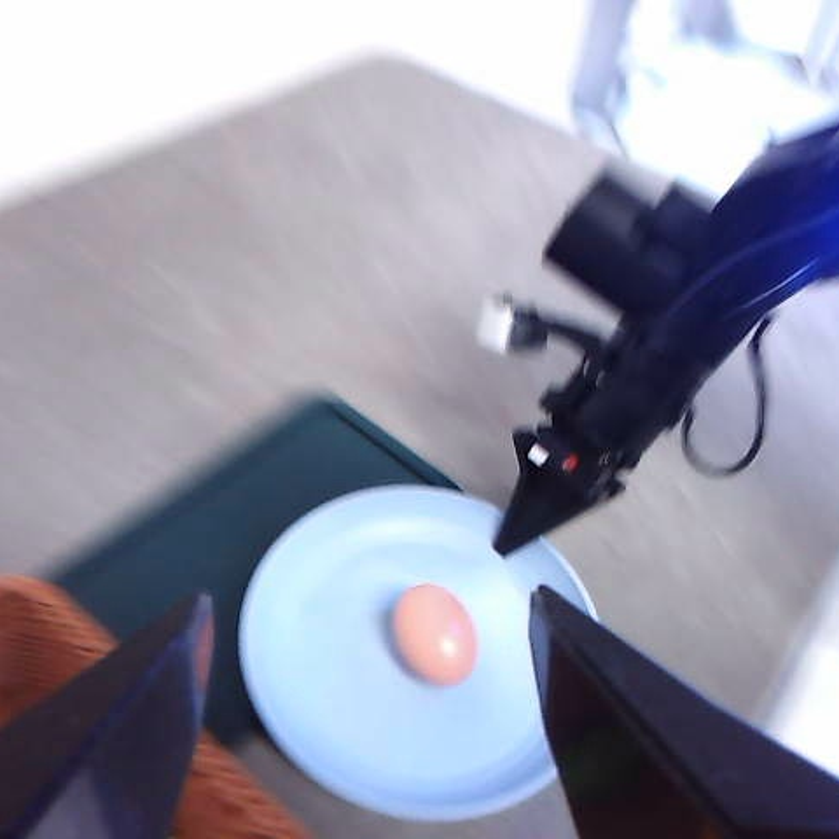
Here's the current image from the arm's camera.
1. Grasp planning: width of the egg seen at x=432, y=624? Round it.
I'd put it at 5 centimetres.
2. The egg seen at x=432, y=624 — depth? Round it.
It's 47 centimetres away.
